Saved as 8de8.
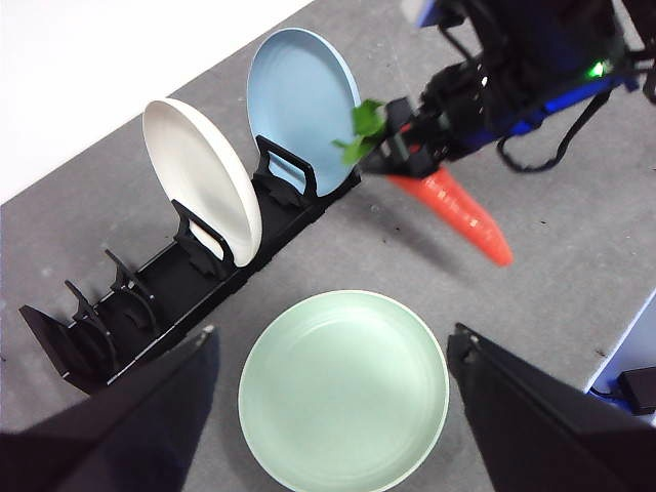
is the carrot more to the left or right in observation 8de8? Right
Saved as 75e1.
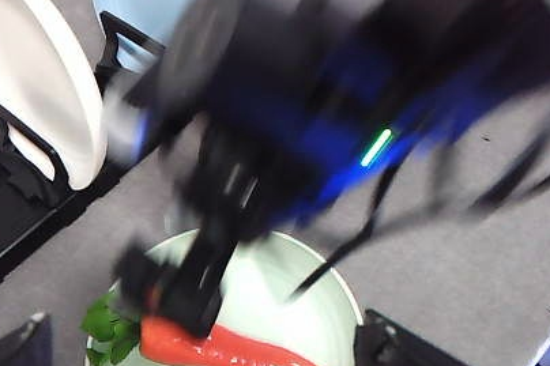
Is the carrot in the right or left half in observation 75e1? Left
